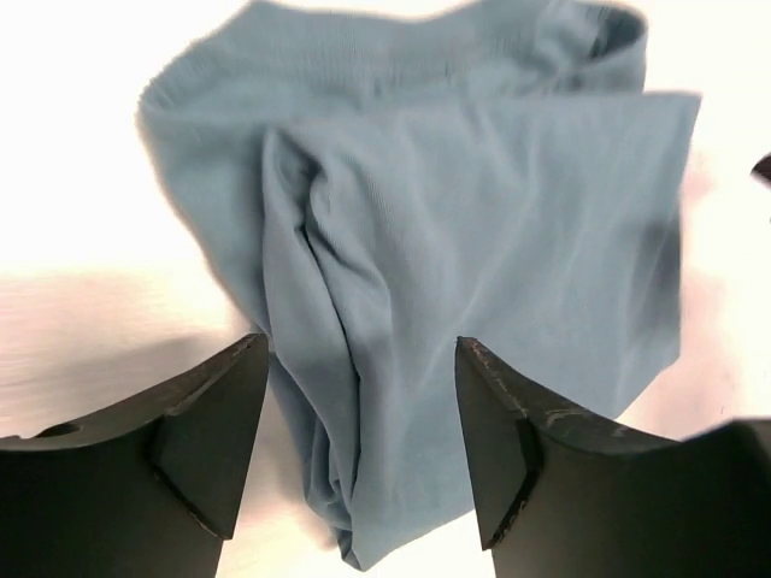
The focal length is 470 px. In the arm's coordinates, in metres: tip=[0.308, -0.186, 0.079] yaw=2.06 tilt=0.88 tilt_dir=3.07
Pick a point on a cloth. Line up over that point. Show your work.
Cloth: pixel (482, 229)
Going straight down, the gripper lands at: (308, 322)
Error right in the picture ≈ 0.081 m
Error up in the picture ≈ 0.034 m
Picture right, in the arm's axes = (cos(yaw), sin(yaw)) = (cos(2.06), sin(2.06)) = (-0.470, 0.883)
Picture up, in the arm's axes = (-sin(yaw), cos(yaw)) = (-0.883, -0.470)
Move = error right * picture right + error up * picture up = 0.081 * (-0.470, 0.883) + 0.034 * (-0.883, -0.470) = (-0.068, 0.056) m
Goal = tip + move = (0.308, -0.186) + (-0.068, 0.056) = (0.240, -0.130) m
Distance to move = sqrt((-0.068)^2 + 0.056^2) = 0.088 m
Lined up before moving (within 0.02 m)? 0.088 >= 0.02, so no
